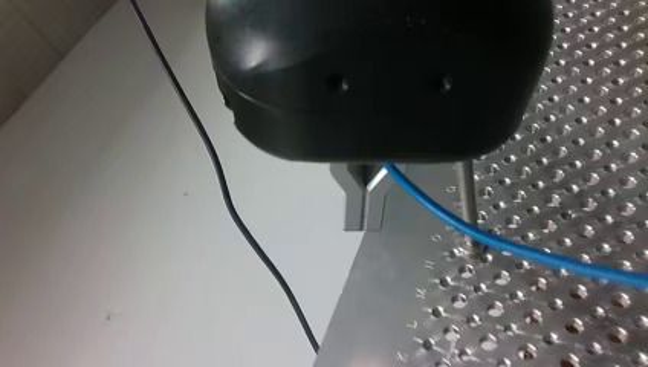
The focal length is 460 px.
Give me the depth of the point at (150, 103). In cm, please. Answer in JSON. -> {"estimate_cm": 176.7}
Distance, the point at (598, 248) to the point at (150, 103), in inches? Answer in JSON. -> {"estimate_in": 69.2}
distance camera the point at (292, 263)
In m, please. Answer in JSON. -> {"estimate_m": 1.131}
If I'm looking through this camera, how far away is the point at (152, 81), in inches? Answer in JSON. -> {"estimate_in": 73.0}
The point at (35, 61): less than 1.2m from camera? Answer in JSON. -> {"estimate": false}
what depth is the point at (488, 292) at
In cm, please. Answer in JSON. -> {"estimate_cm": 27.0}
